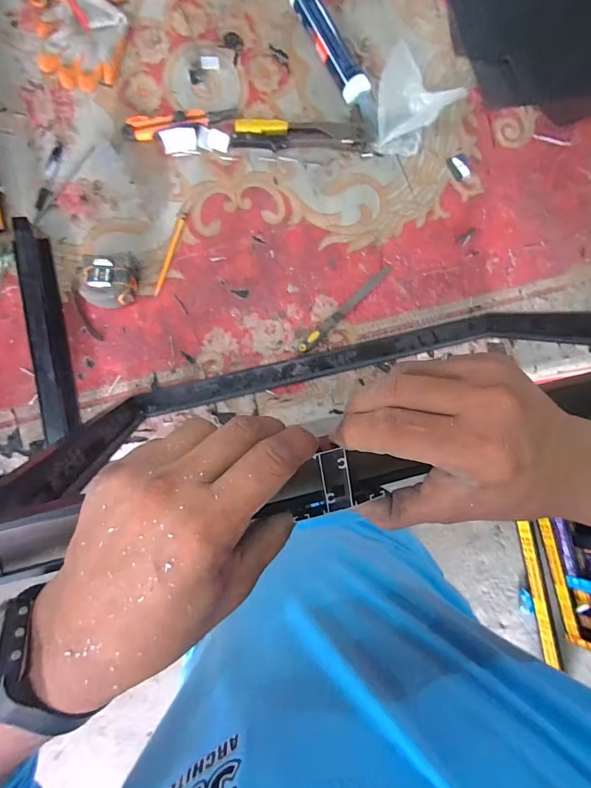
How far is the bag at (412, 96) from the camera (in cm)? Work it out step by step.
Opposite edges: (400, 40), (409, 156)
Physical size ≈ 20.1 cm
Size in the image = √((409 - 400)² + (156 - 40)²) = 116 px
Focal length ≈ 380 px
Distance = focal length × physical size / size in the image = 380 × 20.1 / 116 = 65.8 cm
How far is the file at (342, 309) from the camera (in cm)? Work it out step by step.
Opposite edges: (300, 354), (388, 265)
Physical size ≈ 21.9 cm
Size in the image = √((388 - 300)² + (354 - 265)²) = 125 px
Distance = focal length × physical size / size in the image = 380 × 21.9 / 125 = 66.6 cm
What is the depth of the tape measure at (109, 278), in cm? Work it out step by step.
Opposite edges: (77, 280), (140, 280)
Physical size ≈ 9.9 cm
Size in the image = 140 - 77 = 63 px
Distance = focal length × physical size / size in the image = 380 × 9.9 / 63 = 59.7 cm
